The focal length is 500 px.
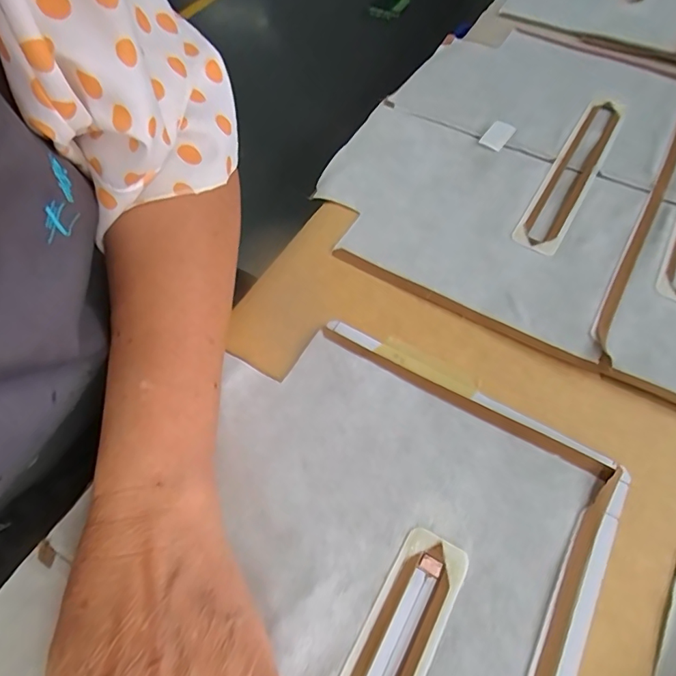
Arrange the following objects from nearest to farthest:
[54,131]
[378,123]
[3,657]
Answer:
[54,131] < [3,657] < [378,123]

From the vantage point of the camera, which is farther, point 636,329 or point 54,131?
point 636,329

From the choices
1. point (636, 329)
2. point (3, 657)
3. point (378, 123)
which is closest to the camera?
point (3, 657)

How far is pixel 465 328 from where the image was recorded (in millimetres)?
318

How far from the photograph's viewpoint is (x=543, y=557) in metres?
0.245

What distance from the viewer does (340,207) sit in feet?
1.224

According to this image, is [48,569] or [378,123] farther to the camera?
[378,123]

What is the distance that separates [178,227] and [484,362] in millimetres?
194

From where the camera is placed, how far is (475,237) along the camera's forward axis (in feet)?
1.157

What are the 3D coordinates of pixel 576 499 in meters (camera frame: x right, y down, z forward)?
(0.124, 0.084, 0.257)

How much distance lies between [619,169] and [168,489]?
38.4 centimetres

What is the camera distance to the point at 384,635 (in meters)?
0.232

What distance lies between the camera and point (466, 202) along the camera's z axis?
14.76 inches

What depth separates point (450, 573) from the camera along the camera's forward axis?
0.242 meters

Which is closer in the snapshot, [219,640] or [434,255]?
[219,640]

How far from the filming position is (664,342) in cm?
30.5

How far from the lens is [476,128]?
0.414 metres

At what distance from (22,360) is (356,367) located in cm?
17.3

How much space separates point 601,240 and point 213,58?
279mm

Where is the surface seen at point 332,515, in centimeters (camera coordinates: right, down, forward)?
(-0.3, 9.2, 25.7)

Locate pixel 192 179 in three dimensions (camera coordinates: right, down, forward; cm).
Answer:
(-7.8, -8.5, 26.7)

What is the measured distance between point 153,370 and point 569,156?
0.351 metres

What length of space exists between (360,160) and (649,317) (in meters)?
0.242
